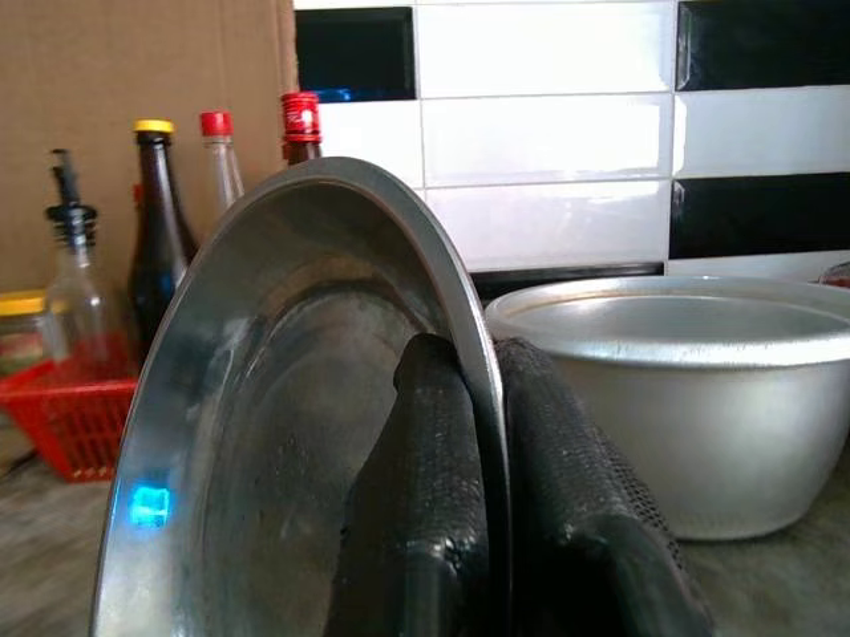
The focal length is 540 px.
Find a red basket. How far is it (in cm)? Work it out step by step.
Location: (72, 418)
Endpoints: (48, 463), (73, 363)
Size in pixels = √((73 − 48)² + (463 − 363)²) = 103 px
True size ≈ 7.5 cm
Distance from the camera = focal length × true size / size in pixels = 540 × 7.5 / 103 = 39.3 cm
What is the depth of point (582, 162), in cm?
62.1
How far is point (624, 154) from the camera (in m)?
0.622
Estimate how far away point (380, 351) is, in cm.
14.6
